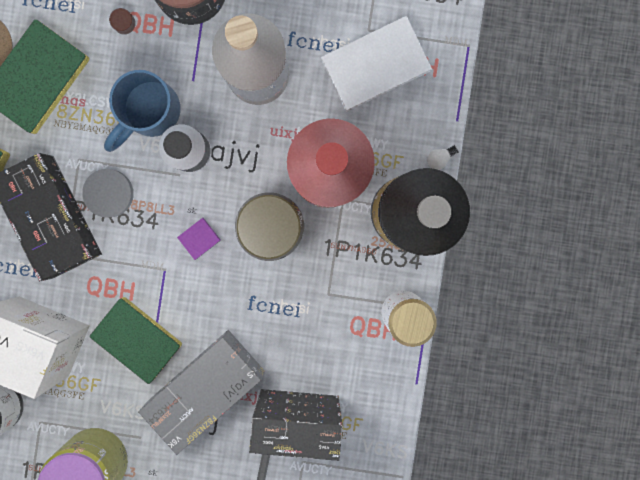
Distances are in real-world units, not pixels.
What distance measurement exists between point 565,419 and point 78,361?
1.146m

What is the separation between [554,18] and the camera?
2.116 m

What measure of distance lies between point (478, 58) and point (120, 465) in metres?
1.182

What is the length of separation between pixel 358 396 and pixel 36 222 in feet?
1.427

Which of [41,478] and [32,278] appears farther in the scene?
[32,278]

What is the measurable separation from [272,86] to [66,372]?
424 mm

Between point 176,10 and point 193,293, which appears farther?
point 193,293

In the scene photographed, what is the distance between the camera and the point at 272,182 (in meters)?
1.315

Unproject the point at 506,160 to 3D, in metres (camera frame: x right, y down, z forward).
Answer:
(0.365, -0.156, 2.122)

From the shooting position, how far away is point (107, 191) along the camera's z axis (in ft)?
4.245

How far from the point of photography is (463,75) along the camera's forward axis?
1313 millimetres

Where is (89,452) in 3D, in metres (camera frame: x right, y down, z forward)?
(-0.255, 0.235, 1.200)

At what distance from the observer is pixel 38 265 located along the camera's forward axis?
4.089 ft

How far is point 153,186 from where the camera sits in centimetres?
131.4

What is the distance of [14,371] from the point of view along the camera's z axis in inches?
45.44

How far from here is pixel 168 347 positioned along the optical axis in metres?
1.289
